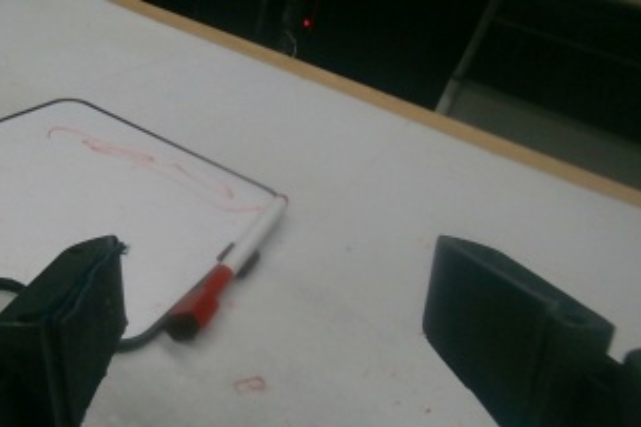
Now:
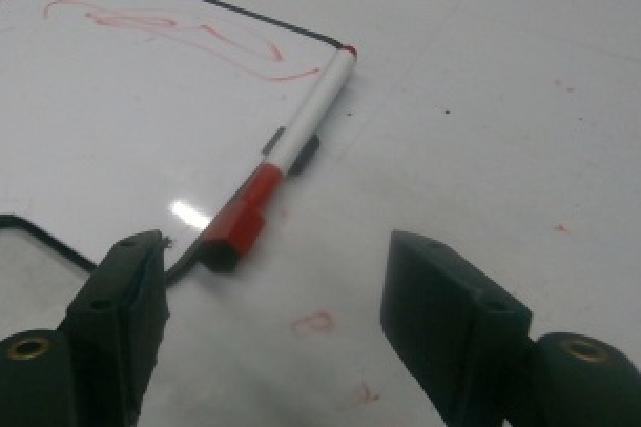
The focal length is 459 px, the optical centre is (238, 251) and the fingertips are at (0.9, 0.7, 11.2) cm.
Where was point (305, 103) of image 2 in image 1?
[250, 228]
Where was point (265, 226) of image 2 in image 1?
[218, 309]
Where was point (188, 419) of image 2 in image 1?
out of view
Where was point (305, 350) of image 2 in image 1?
[244, 403]
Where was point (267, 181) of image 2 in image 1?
[222, 277]
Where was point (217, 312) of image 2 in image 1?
[176, 370]
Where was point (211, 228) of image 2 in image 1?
[178, 305]
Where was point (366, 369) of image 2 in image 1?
[290, 419]
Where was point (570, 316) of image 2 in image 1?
[428, 394]
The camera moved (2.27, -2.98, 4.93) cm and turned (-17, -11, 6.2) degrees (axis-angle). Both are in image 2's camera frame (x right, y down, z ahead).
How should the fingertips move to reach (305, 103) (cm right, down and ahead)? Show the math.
Match in image 1: (250, 228)
Lens distortion: small
With the camera's turn undone = (250, 228) rotated by (17, 11, -6.2) degrees = (333, 76)
Disparity in x = 333 - 305 = 28 px
Pixels from centre = 333 - 238 = 95 px
Depth = (focal length × move right - pixels from centre × move ahead) / disparity = (459 × 2.27 - 95 × 4.93) / 28 = (1041.93 - 468.35) / 28 = 573.58 / 28 = 20.5 cm
Right of the camera = (x - centre x) × depth / focal length = (305 - 238) × 20.5 / 459 = 3.0 cm
Down from the camera = (y - centre y) × depth / focal length = (103 - 251) × 20.5 / 459 = -6.6 cm
From the fingertips = (right, down, depth) - fingertips = (3.0, -6.6, 20.5) - (0.9, 0.7, 11.2) = (2.1, -7.3, 9.3) cm
Between the fingers? no
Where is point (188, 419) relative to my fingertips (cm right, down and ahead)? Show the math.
Match in image 1: out of view, so can't triangulate
Depth by eye ≈ 14.2 cm
Right of the camera = (x - centre x) × depth / focal length = (188 - 238) × 14.2 / 459 = -1.5 cm
Down from the camera = (y - centre y) × depth / focal length = (419 - 251) × 14.2 / 459 = 5.2 cm
From the fingertips = (right, down, depth) - fingertips = (-1.5, 5.2, 14.2) - (0.9, 0.7, 11.2) = (-2.4, 4.5, 3.0) cm
Between the fingers? no
